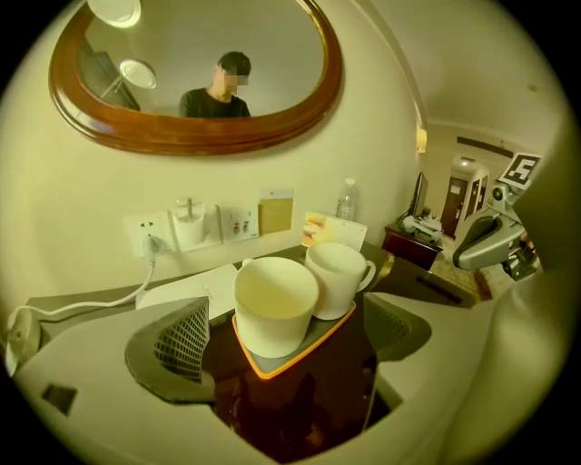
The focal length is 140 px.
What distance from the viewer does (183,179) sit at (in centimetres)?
21.4

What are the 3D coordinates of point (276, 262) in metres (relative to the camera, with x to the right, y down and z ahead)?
(-0.010, 0.039, 0.161)

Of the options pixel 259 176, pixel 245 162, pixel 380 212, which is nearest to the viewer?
pixel 245 162

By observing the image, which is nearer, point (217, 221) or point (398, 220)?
point (217, 221)

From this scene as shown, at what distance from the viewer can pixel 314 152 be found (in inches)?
14.31

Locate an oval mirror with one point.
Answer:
(196, 137)

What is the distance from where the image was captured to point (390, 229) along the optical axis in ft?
3.06

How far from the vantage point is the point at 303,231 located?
16.97 inches

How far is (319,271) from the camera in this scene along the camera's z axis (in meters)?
0.15

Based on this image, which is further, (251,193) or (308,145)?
(308,145)

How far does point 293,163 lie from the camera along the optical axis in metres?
0.34

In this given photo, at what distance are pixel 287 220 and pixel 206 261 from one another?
233 millimetres

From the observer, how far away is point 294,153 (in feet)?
1.08

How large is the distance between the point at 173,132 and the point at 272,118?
194mm

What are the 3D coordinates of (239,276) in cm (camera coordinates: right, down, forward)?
(-4.6, 4.7, 13.0)

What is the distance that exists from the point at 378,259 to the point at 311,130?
0.43 meters

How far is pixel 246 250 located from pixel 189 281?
5.91 inches

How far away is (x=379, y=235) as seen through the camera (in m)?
0.97
